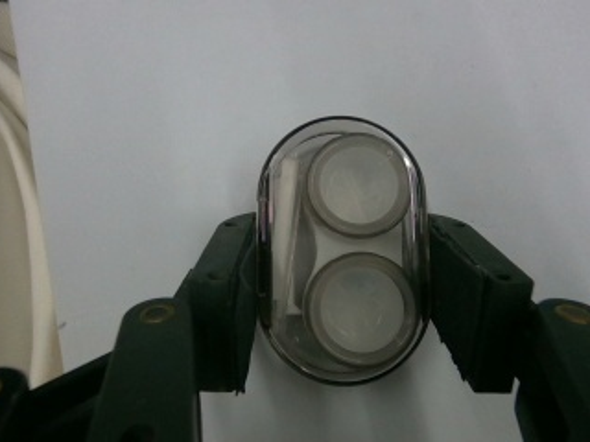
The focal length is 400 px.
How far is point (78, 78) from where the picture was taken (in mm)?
123

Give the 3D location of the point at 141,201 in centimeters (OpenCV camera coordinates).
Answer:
(-4.4, -0.6, 11.7)

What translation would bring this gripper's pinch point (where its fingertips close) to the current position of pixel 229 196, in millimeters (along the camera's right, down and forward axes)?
(-31, -14, 4)

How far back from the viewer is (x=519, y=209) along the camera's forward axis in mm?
113

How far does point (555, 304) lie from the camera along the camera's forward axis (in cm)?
6.6

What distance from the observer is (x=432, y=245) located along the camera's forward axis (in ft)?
0.277

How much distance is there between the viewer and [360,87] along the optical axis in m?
0.120

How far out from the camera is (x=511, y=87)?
11.9cm

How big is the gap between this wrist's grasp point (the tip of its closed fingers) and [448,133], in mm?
47

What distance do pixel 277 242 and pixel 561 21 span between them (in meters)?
0.116

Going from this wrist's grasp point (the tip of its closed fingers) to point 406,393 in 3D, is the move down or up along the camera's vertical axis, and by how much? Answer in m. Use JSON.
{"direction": "down", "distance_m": 0.040}

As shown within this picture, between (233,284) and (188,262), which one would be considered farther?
(188,262)

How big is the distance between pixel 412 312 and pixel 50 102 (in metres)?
0.119

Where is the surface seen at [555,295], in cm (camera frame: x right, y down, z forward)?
(7.3, 2.1, 10.9)

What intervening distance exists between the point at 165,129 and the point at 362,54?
6.4 centimetres

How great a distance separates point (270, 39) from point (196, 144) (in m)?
0.040

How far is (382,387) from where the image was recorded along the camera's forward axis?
10.7 cm

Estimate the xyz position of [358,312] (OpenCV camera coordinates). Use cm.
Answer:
(1.3, 1.8, 7.9)

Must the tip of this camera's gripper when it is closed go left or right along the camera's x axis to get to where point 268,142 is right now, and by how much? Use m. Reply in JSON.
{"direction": "left", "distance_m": 0.020}

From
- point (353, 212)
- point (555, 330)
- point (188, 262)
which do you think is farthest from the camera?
point (188, 262)

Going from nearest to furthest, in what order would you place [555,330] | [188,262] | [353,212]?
[555,330]
[353,212]
[188,262]

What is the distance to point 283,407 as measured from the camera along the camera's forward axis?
0.106 metres

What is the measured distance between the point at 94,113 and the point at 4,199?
0.211 feet

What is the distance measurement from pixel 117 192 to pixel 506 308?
0.339 ft

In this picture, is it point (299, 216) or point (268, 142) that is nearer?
point (299, 216)

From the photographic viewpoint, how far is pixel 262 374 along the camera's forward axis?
108mm

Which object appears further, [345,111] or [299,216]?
[345,111]
